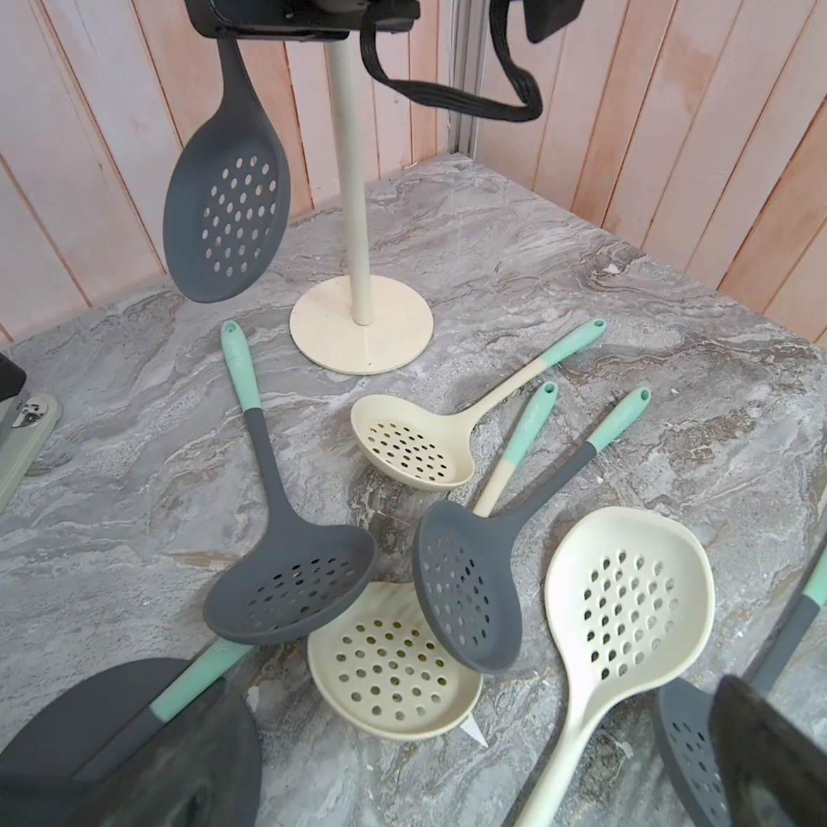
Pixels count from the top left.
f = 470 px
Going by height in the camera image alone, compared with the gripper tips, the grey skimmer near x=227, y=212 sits higher.
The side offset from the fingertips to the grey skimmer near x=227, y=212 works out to 138 millimeters to the left.
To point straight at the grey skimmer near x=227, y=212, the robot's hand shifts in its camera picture up.
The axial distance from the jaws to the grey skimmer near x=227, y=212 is 224 millimeters.
